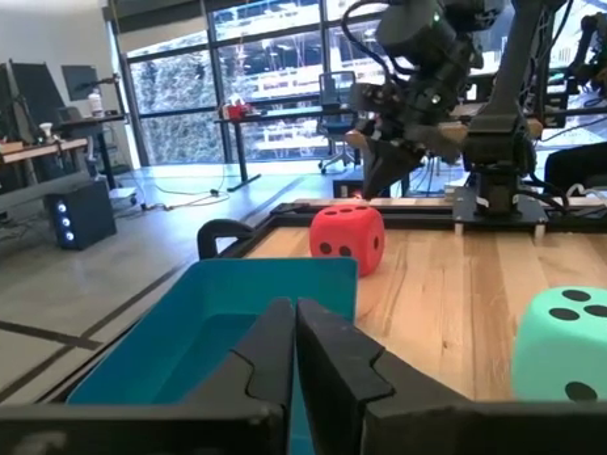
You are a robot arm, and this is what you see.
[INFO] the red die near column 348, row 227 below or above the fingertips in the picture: Above.
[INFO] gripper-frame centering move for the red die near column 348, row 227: Right 4.0 inches, down 4.5 inches.
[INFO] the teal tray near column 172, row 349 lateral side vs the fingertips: Left.
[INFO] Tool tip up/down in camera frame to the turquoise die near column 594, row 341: Down.
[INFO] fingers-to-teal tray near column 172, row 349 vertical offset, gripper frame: Down 7.5 inches.
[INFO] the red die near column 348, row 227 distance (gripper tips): 17.4 inches.
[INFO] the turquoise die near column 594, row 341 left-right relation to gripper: Right.
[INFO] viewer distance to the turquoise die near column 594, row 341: 10.2 inches.
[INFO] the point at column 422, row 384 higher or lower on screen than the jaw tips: Lower.
